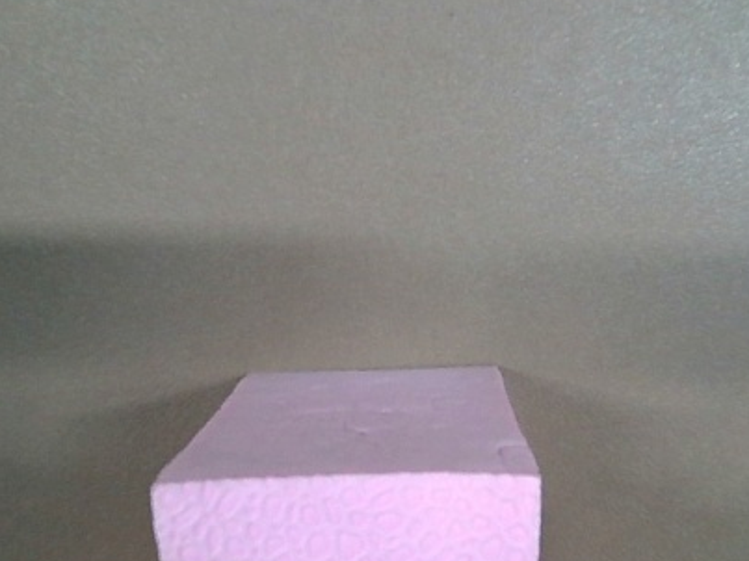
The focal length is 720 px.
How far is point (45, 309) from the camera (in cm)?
16.9
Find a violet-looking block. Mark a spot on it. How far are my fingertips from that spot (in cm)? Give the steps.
Where the fingertips would meet: pixel (371, 552), depth ≈ 16.4 cm
Violet-looking block: pixel (346, 521), depth ≈ 10.9 cm
Ahead = object depth - fingertip depth = 10.9 - 16.4 = -5.5 cm
Right of the fingertips ≈ 0.0 cm
Down from the fingertips ≈ -2.5 cm
Total distance = sqrt(ahead^2 + right^2 + down^2) = sqrt((-5.5)^2 + 0.0^2 + (-2.5)^2) = 6.0 cm
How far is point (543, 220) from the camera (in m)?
0.17
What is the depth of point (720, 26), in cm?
16.1
